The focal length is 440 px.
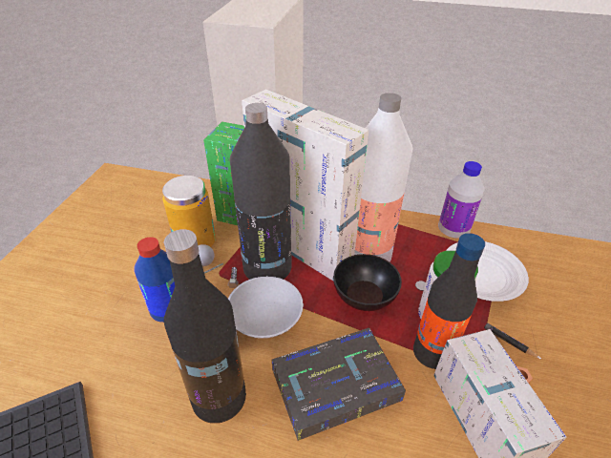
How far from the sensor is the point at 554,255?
835 mm

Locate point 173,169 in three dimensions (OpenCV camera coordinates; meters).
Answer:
(-0.661, -0.298, 2.214)

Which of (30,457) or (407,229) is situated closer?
(30,457)

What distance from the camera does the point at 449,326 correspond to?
0.584 m

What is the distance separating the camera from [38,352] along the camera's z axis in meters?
0.670

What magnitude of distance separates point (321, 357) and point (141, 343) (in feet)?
0.919

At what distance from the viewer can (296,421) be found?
1.853 ft

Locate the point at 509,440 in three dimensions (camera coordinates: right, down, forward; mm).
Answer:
(225, 233, 488)

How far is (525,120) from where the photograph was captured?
262.3 centimetres

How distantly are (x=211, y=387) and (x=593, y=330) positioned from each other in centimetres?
60.1

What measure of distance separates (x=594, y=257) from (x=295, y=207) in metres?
0.574

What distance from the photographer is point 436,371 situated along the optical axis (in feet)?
2.075

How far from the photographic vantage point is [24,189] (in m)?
2.080

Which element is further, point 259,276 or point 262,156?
point 259,276

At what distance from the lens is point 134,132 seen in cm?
248.5

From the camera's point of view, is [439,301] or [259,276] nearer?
[439,301]

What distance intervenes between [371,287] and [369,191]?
0.585 feet
